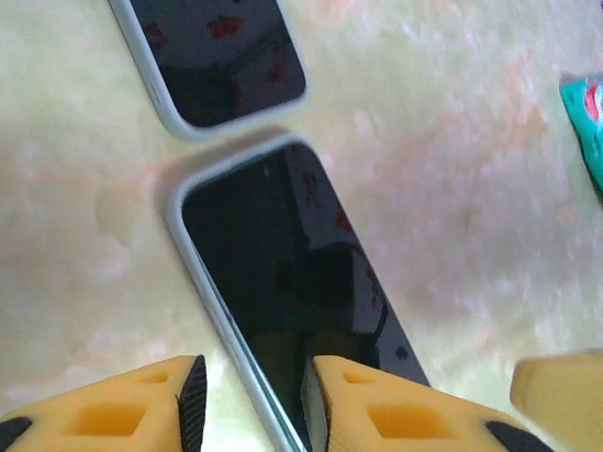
Prompt: In the wrist view, how should the gripper be shifted to sit in line with the pale phone case @ (x=179, y=127)?
Response: Left 2.9 cm, up 2.4 cm

Prompt: What depth would a depth sensor at the camera report for the pale phone case @ (x=179, y=127)?
Response: 15.5 cm

